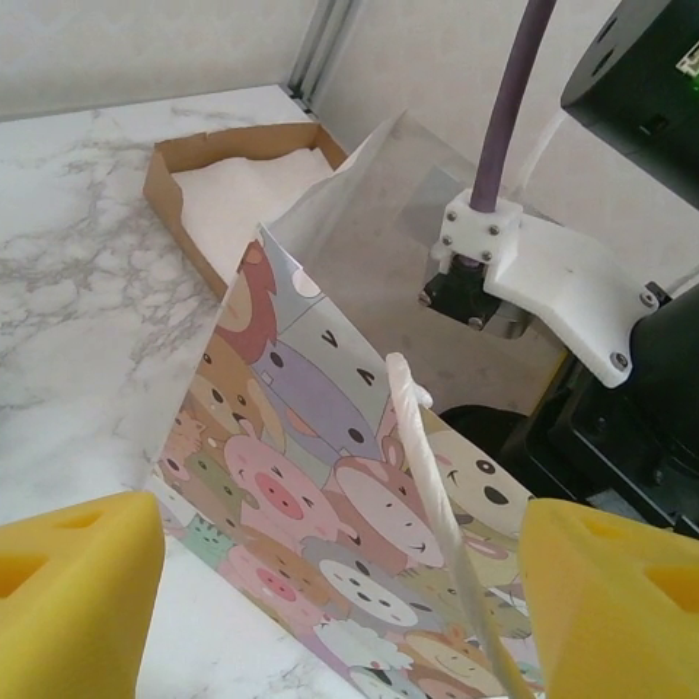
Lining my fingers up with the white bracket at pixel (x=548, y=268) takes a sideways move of 6.9cm to the right.
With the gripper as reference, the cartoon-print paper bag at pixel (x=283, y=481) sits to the left.
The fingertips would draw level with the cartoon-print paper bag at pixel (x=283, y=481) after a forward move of 10.9cm.
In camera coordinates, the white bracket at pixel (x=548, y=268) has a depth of 19.3cm.
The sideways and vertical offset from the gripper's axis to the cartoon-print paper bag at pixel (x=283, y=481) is 2.5cm to the left and 9.1cm down.
